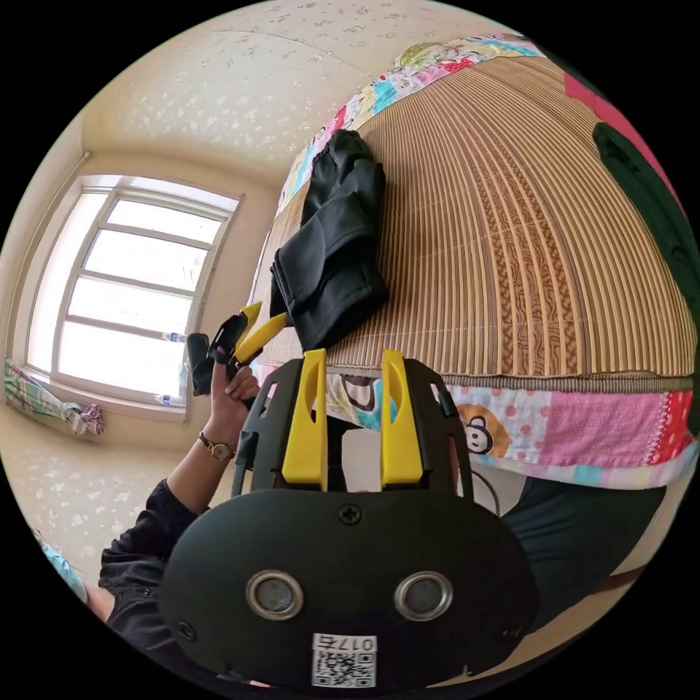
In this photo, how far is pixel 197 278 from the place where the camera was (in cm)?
131.3

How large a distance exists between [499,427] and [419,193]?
0.30m

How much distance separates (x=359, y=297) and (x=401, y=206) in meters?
0.17

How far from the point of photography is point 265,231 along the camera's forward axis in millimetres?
1422

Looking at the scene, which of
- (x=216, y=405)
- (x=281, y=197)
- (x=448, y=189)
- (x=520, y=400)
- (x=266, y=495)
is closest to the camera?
(x=266, y=495)

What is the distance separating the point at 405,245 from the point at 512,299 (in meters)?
0.15

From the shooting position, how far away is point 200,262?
1.32 m

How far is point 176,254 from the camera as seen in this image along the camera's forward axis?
1.17 metres

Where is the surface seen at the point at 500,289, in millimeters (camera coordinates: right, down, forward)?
(131, -57, 140)

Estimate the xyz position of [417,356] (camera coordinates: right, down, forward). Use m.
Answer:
(0.070, 0.000, 0.198)

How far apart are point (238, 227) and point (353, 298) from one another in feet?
5.57

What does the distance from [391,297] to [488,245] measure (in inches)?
4.89

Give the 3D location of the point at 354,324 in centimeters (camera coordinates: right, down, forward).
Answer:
(1.0, -4.3, 26.7)

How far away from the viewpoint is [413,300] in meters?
0.21

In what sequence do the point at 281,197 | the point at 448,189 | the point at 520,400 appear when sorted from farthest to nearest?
the point at 281,197 > the point at 448,189 > the point at 520,400

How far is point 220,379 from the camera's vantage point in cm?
26.7

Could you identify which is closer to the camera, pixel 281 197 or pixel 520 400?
pixel 520 400

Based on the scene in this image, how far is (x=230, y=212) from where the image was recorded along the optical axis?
1.35 m

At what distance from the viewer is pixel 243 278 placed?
1.36 m

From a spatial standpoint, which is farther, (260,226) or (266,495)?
(260,226)

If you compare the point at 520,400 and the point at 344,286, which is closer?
the point at 520,400

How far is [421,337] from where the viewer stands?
0.20 metres

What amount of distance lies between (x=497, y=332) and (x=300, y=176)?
1.26 meters
